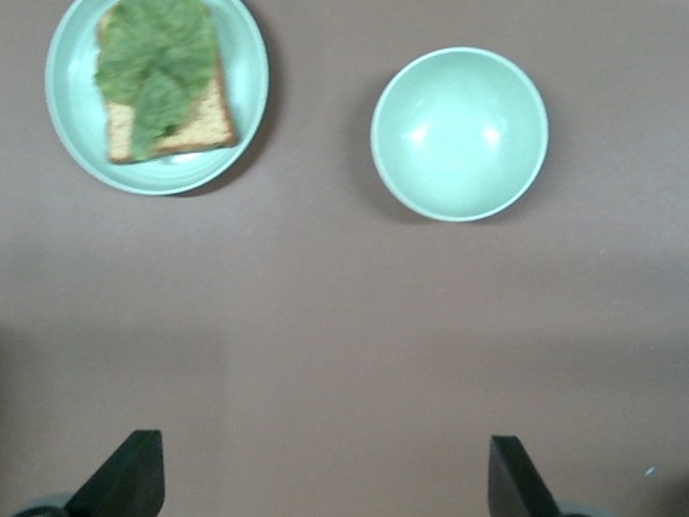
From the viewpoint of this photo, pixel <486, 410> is 49 centimetres away.
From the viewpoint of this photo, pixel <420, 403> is 50 centimetres away.
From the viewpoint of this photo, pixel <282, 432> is 52 centimetres away.
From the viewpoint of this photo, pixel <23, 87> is 52 centimetres away.
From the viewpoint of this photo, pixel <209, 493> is 53 centimetres away.
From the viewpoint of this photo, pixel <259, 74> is 48 centimetres away.
